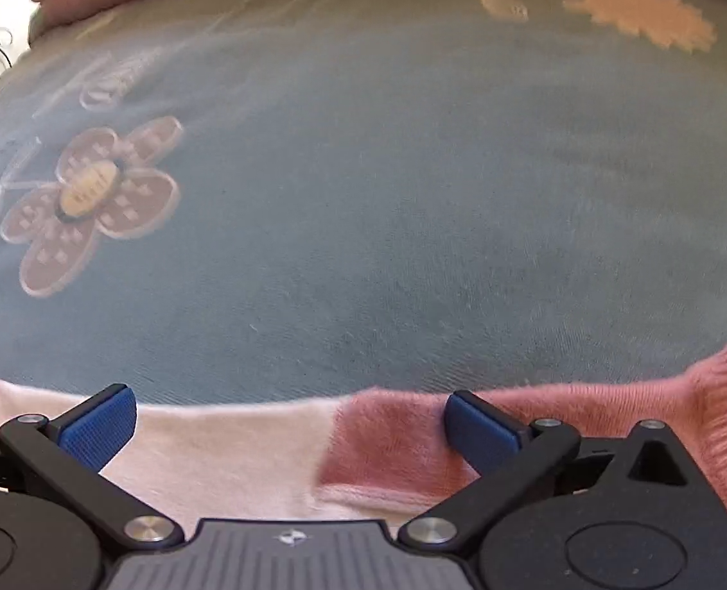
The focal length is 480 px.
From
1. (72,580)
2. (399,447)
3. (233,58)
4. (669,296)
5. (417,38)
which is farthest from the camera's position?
(233,58)

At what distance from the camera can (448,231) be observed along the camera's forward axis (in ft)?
0.639

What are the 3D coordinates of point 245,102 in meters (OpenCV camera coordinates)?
(-0.077, -0.130, 0.295)

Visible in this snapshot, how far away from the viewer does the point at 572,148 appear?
0.689 feet

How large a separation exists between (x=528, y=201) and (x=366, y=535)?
0.172m

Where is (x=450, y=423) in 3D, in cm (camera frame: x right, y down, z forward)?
(2.6, 3.7, 13.3)

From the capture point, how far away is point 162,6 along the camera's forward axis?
533mm

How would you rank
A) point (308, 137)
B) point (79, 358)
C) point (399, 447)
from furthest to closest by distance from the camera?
1. point (308, 137)
2. point (79, 358)
3. point (399, 447)

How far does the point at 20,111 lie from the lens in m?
0.438

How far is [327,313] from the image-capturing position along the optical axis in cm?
18.4

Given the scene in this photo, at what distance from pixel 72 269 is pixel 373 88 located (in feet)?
0.686

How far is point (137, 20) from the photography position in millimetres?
523

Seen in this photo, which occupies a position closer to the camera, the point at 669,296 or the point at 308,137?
the point at 669,296

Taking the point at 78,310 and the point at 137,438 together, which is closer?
the point at 137,438

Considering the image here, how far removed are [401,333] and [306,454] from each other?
0.184ft

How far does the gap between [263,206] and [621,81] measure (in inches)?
8.79

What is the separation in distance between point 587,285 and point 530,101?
123 mm

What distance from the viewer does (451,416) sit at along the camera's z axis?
13.4cm

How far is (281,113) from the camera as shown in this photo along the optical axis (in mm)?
277

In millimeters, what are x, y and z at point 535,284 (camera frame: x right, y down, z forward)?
(65, -4, 172)

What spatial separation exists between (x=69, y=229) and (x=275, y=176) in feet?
0.469

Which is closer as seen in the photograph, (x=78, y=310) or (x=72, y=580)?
(x=72, y=580)

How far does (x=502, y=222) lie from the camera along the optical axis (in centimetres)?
19.2
